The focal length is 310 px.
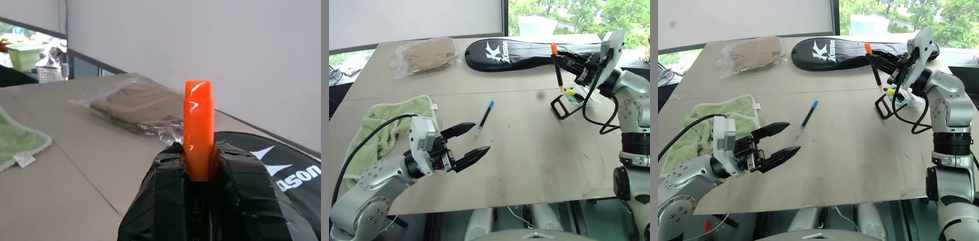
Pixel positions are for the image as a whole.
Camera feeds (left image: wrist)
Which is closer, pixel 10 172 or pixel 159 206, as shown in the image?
pixel 159 206

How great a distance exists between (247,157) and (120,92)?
0.632m

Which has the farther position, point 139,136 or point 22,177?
point 139,136

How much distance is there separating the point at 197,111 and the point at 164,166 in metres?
0.023

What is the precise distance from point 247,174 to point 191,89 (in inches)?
1.41

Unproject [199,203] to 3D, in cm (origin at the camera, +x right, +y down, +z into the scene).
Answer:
(1.1, 2.4, 8.5)

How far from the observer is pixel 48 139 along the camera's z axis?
520 mm

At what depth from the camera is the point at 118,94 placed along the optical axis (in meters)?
0.689

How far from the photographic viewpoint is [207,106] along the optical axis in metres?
0.095

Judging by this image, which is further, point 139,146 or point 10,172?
point 139,146

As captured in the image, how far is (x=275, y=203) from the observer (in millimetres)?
62

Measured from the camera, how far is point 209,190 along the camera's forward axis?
0.086 metres

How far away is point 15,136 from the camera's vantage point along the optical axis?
523 millimetres

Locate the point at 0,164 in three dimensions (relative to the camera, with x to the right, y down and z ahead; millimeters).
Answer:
(-233, 63, 444)

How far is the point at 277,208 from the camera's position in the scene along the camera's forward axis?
61 millimetres

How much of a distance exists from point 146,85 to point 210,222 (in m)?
0.676

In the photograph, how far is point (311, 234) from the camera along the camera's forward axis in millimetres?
60
